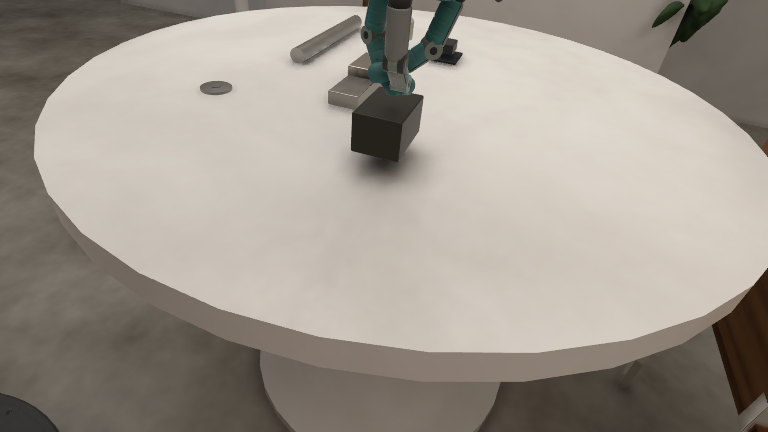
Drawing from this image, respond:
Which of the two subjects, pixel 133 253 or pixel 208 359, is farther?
pixel 208 359

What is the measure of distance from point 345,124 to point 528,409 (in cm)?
87.8

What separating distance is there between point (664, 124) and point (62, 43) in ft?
11.280

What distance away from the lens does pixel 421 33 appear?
104.8 cm

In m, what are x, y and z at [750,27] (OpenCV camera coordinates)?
(1.982, -1.019, 2.442)

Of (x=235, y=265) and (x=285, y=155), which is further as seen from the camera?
(x=285, y=155)

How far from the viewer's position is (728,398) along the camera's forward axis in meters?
1.192

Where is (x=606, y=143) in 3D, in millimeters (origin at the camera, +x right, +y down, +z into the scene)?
(327, -107, 664)

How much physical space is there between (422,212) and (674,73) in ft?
9.467

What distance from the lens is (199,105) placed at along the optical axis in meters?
0.659

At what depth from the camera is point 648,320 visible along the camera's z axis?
1.288 ft

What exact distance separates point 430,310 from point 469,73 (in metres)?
0.603

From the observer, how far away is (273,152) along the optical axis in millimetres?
569

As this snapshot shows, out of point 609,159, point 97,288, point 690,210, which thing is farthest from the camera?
point 97,288

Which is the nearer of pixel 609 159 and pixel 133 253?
pixel 133 253

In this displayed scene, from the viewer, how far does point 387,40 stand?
0.365 m

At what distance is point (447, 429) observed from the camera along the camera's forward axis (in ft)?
3.387

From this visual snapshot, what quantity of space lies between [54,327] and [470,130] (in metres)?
1.217

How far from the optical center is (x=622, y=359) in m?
0.395

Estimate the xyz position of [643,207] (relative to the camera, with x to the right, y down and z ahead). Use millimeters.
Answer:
(307, -10, 535)

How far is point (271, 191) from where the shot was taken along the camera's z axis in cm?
50.2

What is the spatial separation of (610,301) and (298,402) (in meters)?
0.843

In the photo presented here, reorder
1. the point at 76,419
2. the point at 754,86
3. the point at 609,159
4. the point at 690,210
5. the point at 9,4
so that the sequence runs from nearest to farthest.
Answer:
the point at 690,210 < the point at 609,159 < the point at 76,419 < the point at 754,86 < the point at 9,4
